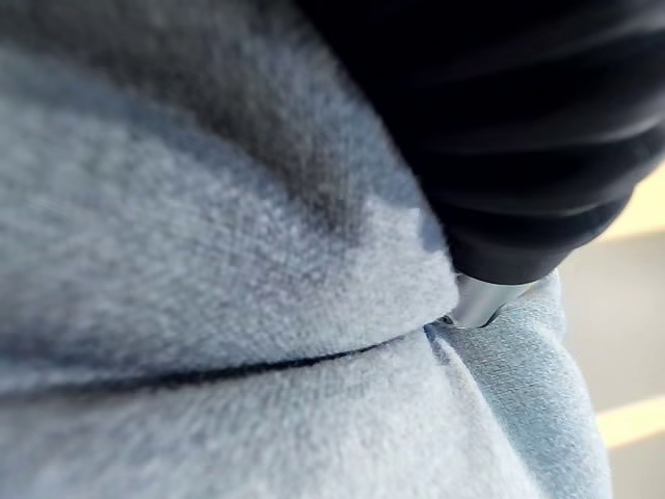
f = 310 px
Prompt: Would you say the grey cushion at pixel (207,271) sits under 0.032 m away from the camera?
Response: no

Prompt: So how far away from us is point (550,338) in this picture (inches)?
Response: approximately 4.1 in

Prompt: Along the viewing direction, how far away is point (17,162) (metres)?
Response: approximately 0.031 m

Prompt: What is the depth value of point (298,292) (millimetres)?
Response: approximately 62 mm

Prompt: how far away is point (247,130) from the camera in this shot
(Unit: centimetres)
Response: approximately 5.3 cm

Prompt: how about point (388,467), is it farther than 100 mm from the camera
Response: no

